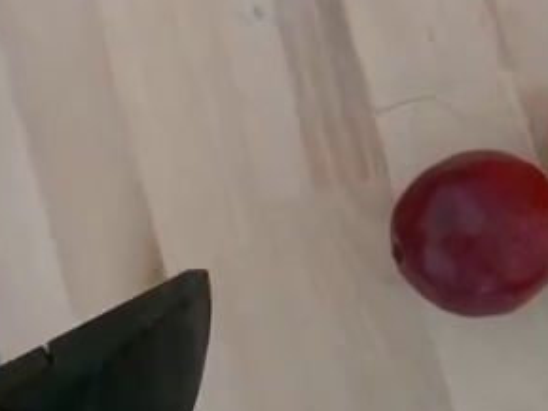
Tell me how far it is between the point at (298, 305) and the point at (457, 201).
a. 21.1 cm b. 13.3 cm c. 8.4 cm d. 33.6 cm
=> c
What's the depth to the maroon ball at pixel (484, 232)?
a. 27.0 cm b. 15.3 cm c. 47.7 cm d. 84.1 cm
=> b
Measure the straight-line distance from the point at (256, 167) to the maroon ball at pixel (484, 232).
a. 4.6 cm b. 2.3 cm c. 18.5 cm d. 9.3 cm
=> d
